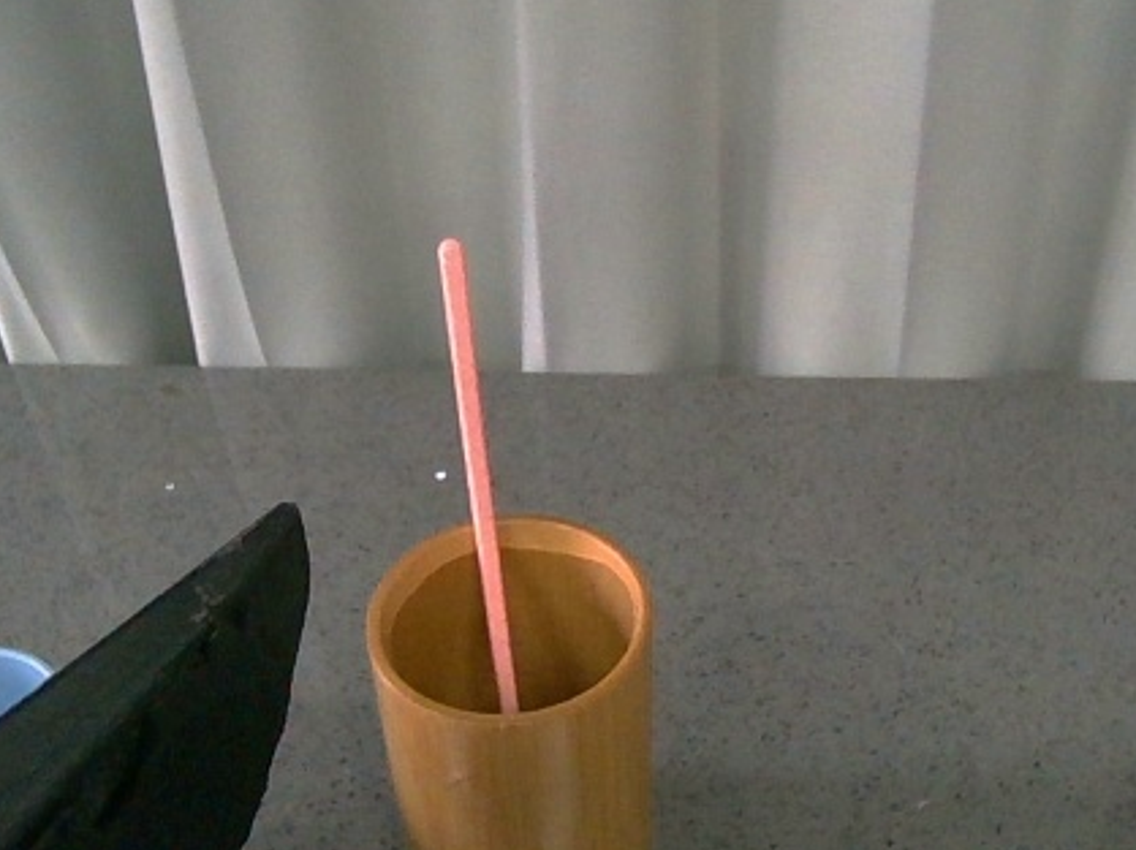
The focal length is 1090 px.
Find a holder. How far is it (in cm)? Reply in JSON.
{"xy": [509, 742], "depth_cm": 28.0}
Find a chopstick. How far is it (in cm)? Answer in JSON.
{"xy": [476, 457], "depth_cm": 32.9}
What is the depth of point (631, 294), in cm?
62.6
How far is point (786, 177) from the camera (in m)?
0.592
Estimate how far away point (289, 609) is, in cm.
9.6
